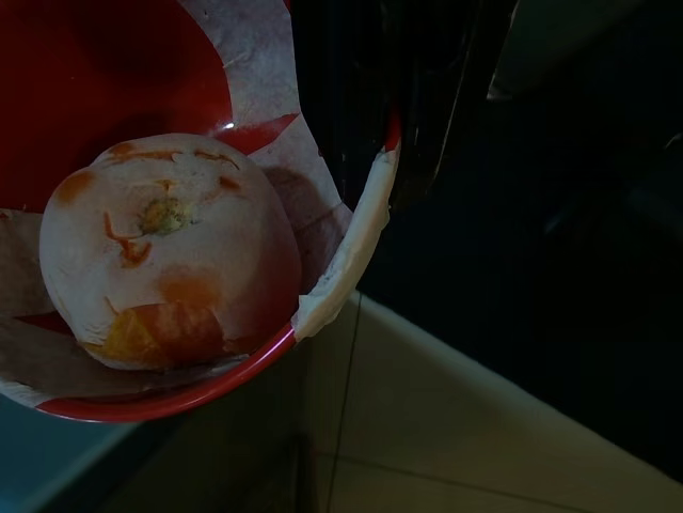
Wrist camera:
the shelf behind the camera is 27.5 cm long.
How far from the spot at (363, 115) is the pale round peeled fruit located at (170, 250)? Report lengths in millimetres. 50 millimetres
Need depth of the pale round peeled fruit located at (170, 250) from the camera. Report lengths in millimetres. 92 millimetres
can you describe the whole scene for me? it's a dim close-up with a shiny red bowl on the left, holding a pale, round thing with orange showing through. torn-looking whitish material covers parts of the bowl and its rim. the right side is mostly very dark, with a beige surface below.
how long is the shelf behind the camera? it's 27.5 cm long.
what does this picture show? a round, fruit-like thing with a whitish coating and orange patches sits in a red bowl that's partly covered in pale, papery material.
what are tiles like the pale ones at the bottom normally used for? they're normally used for covering floors or walls.
